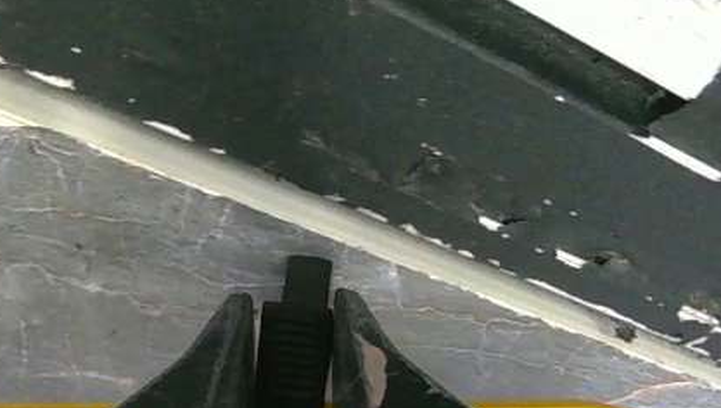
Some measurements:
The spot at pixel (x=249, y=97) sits 12 cm from the camera.
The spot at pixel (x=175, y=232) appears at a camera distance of 14 cm.
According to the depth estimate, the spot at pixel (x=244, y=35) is 12 cm from the camera.
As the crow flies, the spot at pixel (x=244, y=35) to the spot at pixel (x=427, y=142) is 4 cm.
